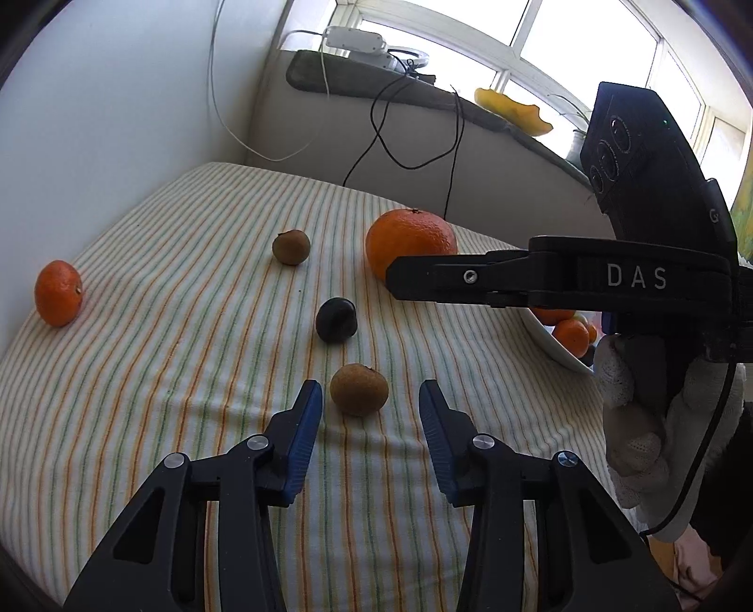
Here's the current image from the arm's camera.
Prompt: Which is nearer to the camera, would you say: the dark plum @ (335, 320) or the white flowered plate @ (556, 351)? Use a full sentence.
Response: Of the dark plum @ (335, 320) and the white flowered plate @ (556, 351), the lower depth value goes to the dark plum.

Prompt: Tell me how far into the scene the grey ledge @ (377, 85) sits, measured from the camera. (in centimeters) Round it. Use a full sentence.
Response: The camera is separated from the grey ledge @ (377, 85) by 39 centimeters.

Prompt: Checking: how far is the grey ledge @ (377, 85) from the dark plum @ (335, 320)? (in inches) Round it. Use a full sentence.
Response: The grey ledge @ (377, 85) and the dark plum @ (335, 320) sit about 18 inches from each other.

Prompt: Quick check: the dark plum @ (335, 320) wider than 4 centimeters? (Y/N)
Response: N

